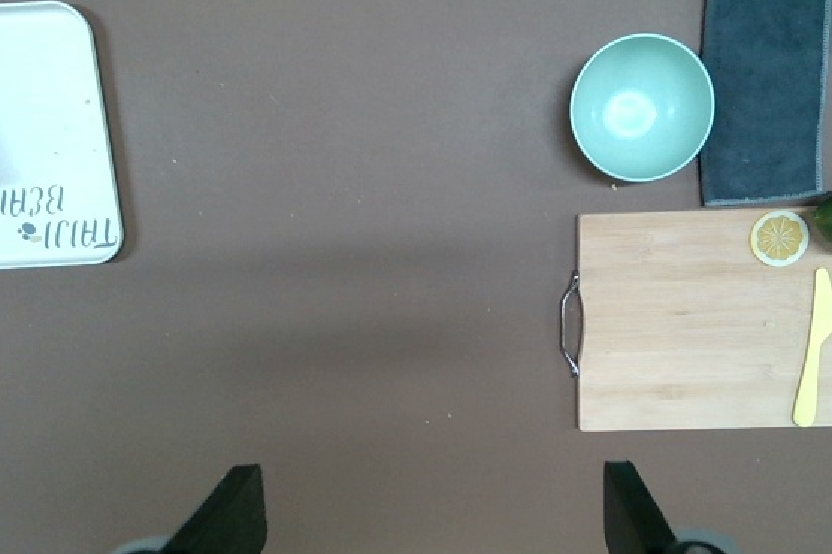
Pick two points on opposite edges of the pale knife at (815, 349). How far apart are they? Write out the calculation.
True span ≈ 16.8 cm
Edge pixels: (803, 426), (827, 273)
Apparent span = √((827 − 803)² + (426 − 273)²) = 155 px
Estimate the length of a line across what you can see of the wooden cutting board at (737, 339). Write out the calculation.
True span ≈ 23.6 cm
Edge pixels: (735, 210), (739, 426)
Apparent span = √((739 − 735)² + (426 − 210)²) = 216 px
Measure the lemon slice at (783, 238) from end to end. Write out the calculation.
True span ≈ 5.9 cm
Edge pixels: (750, 238), (808, 238)
Apparent span = 808 − 750 = 58 px
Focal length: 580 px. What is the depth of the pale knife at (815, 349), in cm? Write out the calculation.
Distance = focal length × true span ÷ apparent span = 580 × 16.8 ÷ 155 = 62.9 cm
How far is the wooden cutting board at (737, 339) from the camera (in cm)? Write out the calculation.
Distance = focal length × true span ÷ apparent span = 580 × 23.6 ÷ 216 = 63.4 cm
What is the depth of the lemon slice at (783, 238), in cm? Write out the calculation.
Distance = focal length × true span ÷ apparent span = 580 × 5.9 ÷ 58 = 59.0 cm
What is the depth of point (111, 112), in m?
0.599
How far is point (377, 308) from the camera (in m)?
0.624
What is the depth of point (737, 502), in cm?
64.7
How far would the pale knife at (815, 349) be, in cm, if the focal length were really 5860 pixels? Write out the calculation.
Distance = focal length × true span ÷ apparent span = 5860 × 16.8 ÷ 155 = 635.1 cm
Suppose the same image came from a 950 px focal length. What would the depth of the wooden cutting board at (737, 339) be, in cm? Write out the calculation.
Distance = focal length × true span ÷ apparent span = 950 × 23.6 ÷ 216 = 103.8 cm
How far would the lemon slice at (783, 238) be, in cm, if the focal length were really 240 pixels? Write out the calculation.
Distance = focal length × true span ÷ apparent span = 240 × 5.9 ÷ 58 = 24.4 cm
